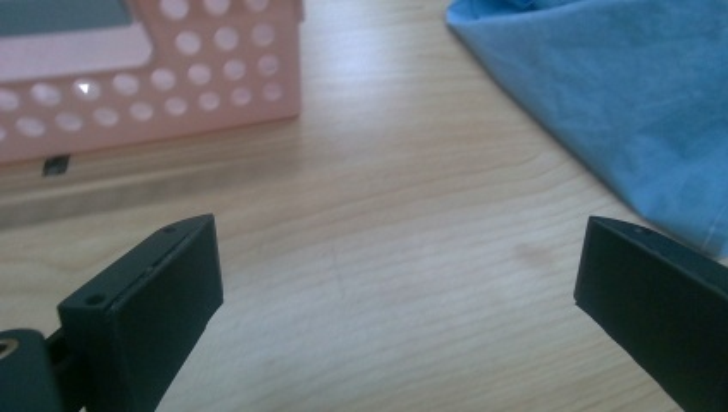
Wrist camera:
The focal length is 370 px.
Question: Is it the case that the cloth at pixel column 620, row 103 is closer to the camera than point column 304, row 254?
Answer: No

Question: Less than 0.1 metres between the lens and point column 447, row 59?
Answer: No

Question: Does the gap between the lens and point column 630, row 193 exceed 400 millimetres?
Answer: No

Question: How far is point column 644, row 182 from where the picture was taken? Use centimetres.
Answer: 18 centimetres

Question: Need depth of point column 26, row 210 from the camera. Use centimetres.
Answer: 16 centimetres

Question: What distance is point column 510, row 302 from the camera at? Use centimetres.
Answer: 15 centimetres

